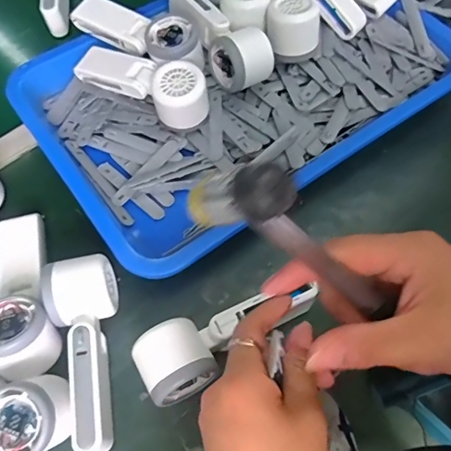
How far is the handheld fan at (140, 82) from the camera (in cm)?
49.4
